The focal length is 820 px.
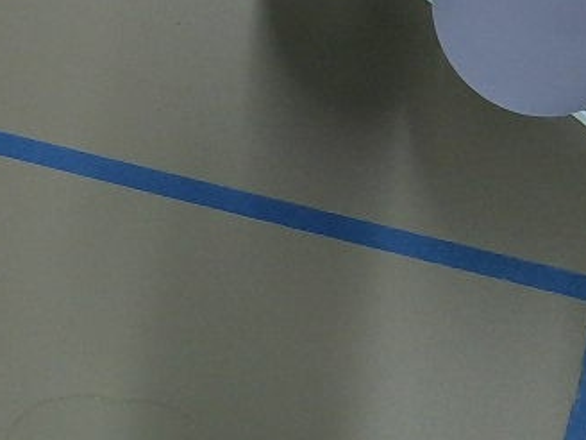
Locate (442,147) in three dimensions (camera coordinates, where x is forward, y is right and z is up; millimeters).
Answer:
(336, 61, 30)

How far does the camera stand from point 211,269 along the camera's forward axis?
348 millimetres

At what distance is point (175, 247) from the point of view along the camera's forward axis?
350mm

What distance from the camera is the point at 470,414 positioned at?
340 mm

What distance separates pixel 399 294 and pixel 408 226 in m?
0.03

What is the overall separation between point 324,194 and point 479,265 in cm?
7.0

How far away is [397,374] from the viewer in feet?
1.12

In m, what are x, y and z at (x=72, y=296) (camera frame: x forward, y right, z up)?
(0.355, -0.093, -0.032)

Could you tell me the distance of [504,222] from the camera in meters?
0.34

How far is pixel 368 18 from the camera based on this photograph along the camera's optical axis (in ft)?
1.11

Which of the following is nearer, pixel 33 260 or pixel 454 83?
pixel 454 83

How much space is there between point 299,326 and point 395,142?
86mm

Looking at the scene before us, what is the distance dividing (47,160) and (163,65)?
0.210ft

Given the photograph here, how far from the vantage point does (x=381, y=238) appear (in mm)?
340

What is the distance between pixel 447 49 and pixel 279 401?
0.16 metres

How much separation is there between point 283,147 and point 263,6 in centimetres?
6.0

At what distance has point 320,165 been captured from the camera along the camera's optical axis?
34.2 centimetres

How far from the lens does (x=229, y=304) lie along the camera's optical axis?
34.8 cm

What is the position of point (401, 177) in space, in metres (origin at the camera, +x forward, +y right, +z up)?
(0.339, 0.045, 0.017)
